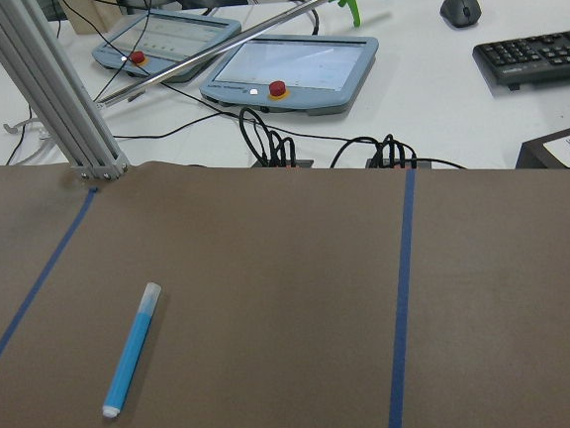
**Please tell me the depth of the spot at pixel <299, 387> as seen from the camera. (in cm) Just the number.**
38.6

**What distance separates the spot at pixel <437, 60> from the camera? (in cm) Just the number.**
80.1

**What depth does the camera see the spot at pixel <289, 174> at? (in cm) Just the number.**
54.6

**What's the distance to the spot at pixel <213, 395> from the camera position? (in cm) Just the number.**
39.6

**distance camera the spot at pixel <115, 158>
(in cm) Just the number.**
60.9

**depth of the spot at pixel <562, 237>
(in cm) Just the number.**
42.5

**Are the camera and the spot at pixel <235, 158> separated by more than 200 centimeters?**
No.

